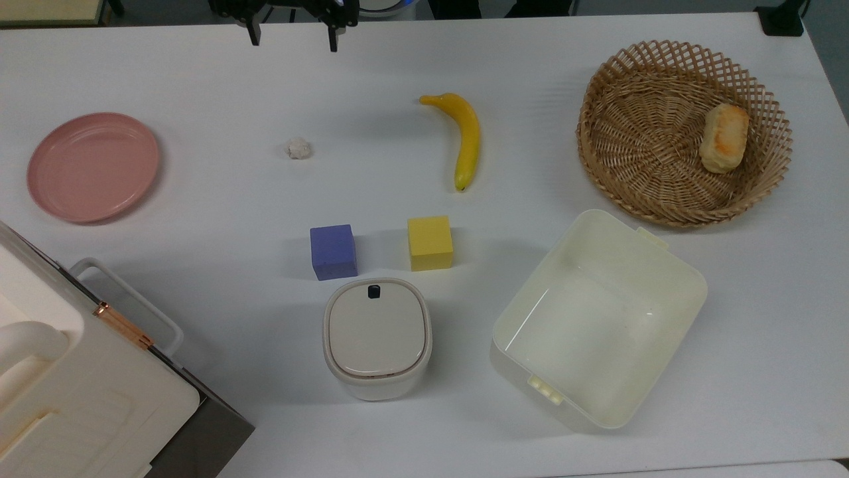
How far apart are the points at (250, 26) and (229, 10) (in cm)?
2.8
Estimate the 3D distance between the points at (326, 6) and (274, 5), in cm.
5.3
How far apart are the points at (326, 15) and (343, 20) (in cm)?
2.1
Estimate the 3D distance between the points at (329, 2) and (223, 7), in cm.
11.0
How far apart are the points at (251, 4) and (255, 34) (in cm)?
5.5
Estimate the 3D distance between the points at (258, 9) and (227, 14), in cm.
3.9
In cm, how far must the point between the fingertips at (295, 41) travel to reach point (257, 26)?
4.4
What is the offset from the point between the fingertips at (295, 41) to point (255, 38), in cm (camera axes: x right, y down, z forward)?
-4.0, 0.2, -1.8
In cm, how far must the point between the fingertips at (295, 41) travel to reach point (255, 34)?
4.5
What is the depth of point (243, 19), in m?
0.629
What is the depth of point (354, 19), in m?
0.624
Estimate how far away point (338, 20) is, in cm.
63.1
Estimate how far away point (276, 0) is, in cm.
60.6
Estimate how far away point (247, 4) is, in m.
0.608
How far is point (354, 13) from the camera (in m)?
0.616
